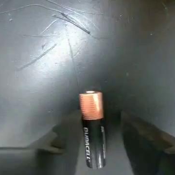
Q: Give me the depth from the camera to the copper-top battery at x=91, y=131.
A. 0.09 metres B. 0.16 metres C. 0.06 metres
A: A
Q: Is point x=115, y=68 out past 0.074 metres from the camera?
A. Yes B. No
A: A
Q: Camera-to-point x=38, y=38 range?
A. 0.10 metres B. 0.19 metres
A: A
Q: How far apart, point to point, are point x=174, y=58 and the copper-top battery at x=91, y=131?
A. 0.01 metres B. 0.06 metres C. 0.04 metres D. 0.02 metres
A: B
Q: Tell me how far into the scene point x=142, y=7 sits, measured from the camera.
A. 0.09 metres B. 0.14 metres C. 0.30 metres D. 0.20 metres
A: A
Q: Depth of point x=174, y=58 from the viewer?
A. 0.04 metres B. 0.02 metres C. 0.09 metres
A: C
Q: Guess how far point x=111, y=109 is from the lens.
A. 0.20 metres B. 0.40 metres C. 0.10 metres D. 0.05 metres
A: C
